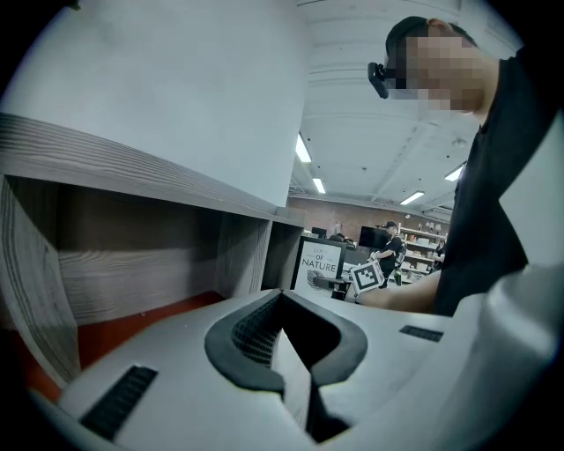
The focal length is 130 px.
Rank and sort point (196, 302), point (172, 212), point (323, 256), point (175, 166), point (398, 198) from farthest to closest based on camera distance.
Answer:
point (398, 198)
point (323, 256)
point (196, 302)
point (172, 212)
point (175, 166)

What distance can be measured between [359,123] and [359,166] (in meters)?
1.41

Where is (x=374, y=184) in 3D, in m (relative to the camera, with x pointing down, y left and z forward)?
(-1.212, -2.727, 3.407)

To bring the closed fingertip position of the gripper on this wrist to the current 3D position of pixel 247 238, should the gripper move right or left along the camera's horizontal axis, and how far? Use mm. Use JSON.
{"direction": "left", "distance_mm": 79}

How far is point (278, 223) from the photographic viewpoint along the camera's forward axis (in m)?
0.51

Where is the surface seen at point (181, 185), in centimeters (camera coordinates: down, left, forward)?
(-6.6, 16.5, 18.5)

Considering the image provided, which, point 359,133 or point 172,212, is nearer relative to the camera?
point 172,212

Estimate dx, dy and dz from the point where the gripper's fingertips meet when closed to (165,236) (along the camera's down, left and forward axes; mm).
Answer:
(-34, 212, 79)

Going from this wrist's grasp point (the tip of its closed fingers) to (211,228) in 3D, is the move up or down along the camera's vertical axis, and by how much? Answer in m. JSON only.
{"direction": "up", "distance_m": 0.046}

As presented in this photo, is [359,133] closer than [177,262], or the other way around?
[177,262]

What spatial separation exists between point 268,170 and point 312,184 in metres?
4.12

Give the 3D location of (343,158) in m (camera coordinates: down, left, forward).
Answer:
(-1.496, -1.374, 2.663)

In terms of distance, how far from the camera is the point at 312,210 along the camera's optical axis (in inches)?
186.03

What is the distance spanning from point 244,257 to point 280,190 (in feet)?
1.21

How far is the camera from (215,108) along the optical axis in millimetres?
210

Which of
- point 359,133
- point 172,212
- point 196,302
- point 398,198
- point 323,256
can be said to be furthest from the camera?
point 398,198

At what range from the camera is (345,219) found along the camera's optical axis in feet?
14.27

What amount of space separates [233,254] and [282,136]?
0.48 meters

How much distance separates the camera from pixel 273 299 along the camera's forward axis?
94 millimetres

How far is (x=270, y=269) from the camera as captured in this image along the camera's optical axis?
521mm

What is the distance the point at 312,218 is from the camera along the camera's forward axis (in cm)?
470.8

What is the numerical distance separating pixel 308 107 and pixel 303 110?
10.9 centimetres

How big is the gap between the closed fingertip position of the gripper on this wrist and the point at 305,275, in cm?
34.0

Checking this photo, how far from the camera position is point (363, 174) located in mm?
3084

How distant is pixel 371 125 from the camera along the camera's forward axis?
149.6 cm

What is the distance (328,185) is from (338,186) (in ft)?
1.18
